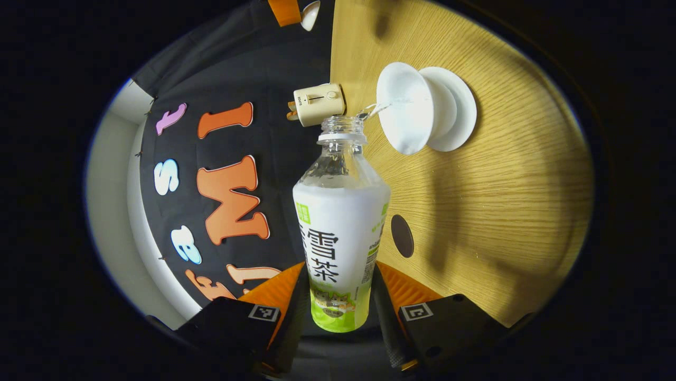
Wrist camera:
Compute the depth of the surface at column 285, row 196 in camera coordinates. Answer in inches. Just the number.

24.4

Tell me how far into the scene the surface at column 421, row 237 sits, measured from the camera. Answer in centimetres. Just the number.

23.4

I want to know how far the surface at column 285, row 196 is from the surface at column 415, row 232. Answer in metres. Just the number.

0.494

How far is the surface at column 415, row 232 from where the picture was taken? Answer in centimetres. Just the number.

25.1

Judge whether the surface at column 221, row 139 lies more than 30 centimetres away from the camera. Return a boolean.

true

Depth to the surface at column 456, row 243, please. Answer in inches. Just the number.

6.0

